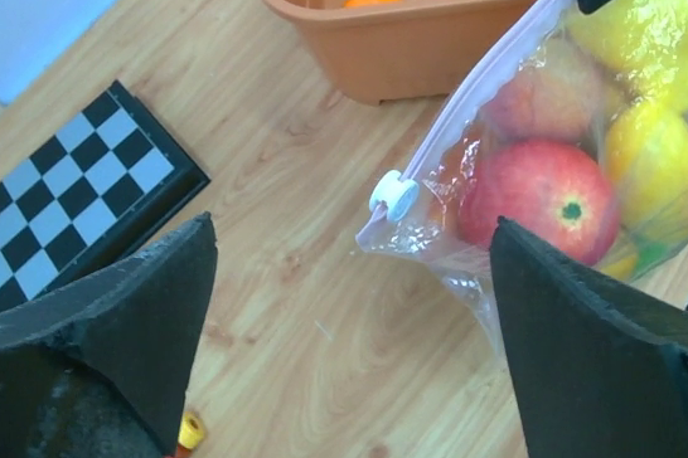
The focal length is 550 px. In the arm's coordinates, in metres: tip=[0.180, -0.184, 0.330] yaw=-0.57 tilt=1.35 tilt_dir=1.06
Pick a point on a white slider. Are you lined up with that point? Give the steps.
White slider: pixel (393, 195)
Going straight down, the gripper lands at: (455, 361)
Error right in the image ≈ 0.008 m (measured in the arm's xy plane; from this camera angle, the point appears left of the landing spot)
Error up in the image ≈ 0.019 m
Image right, in the arm's axes = (cos(yaw), sin(yaw)) = (cos(-0.57), sin(-0.57)) = (0.842, -0.540)
Image up, in the arm's axes = (-sin(yaw), cos(yaw)) = (0.540, 0.842)
Move = error right * image right + error up * image up = 0.008 * (0.842, -0.540) + 0.019 * (0.540, 0.842) = (0.017, 0.012) m
Goal = tip + move = (0.180, -0.184) + (0.017, 0.012) = (0.197, -0.172) m
Length of the move = sqrt(0.017^2 + 0.012^2) = 0.021 m
Lined up (within 0.02 m)? 0.021 >= 0.02, so no
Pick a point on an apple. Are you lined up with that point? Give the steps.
Apple: pixel (546, 198)
Going straight down, the gripper lands at: (455, 361)
Error right in the image ≈ 0.064 m
Error up in the image ≈ 0.047 m
Image right, in the arm's axes = (cos(yaw), sin(yaw)) = (cos(-0.57), sin(-0.57)) = (0.842, -0.540)
Image up, in the arm's axes = (-sin(yaw), cos(yaw)) = (0.540, 0.842)
Move = error right * image right + error up * image up = 0.064 * (0.842, -0.540) + 0.047 * (0.540, 0.842) = (0.079, 0.005) m
Goal = tip + move = (0.180, -0.184) + (0.079, 0.005) = (0.259, -0.179) m
Length of the move = sqrt(0.079^2 + 0.005^2) = 0.079 m
Lined up (within 0.02 m)? 0.079 >= 0.02, so no
